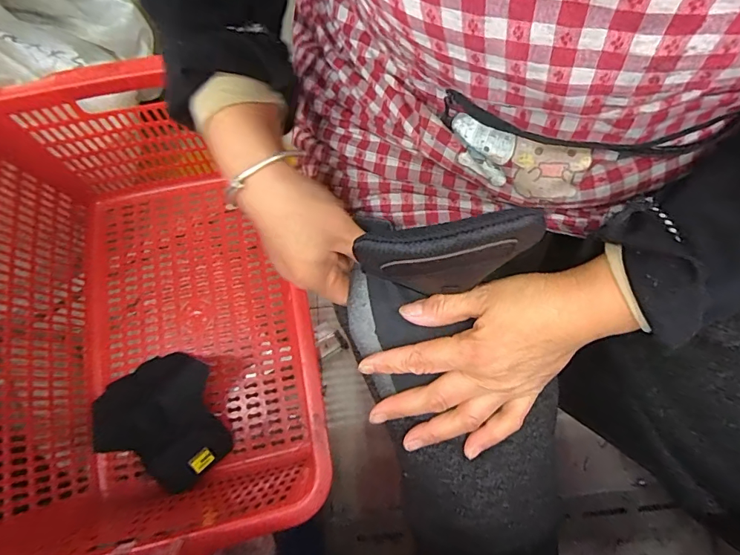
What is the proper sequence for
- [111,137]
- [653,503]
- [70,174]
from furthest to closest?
[653,503], [70,174], [111,137]

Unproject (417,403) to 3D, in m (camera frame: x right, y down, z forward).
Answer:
(0.035, 0.092, 0.315)

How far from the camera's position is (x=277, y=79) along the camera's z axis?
28.5 cm

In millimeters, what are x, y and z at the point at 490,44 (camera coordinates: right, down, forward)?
(50, -97, 175)

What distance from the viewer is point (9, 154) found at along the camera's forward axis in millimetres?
626

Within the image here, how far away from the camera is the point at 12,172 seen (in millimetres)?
616

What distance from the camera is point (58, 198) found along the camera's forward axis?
69.7cm

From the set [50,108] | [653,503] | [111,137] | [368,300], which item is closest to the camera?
[368,300]

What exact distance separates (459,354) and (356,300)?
89mm

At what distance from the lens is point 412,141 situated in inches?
12.47

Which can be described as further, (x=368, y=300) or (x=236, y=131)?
(x=368, y=300)

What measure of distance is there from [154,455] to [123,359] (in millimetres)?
189

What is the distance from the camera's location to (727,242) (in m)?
0.227

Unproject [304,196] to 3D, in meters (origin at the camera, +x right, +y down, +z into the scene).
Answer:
(-0.044, -0.055, 0.290)

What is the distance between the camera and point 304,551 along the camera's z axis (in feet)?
2.153

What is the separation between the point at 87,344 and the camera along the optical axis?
2.283 feet

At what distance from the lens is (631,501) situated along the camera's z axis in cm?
85.2

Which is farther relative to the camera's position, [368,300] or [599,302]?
[368,300]

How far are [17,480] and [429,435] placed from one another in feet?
1.743

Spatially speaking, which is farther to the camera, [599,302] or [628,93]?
[599,302]

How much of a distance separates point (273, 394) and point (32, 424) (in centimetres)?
30.9

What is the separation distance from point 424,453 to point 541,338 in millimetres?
123

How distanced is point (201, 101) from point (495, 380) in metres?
0.272
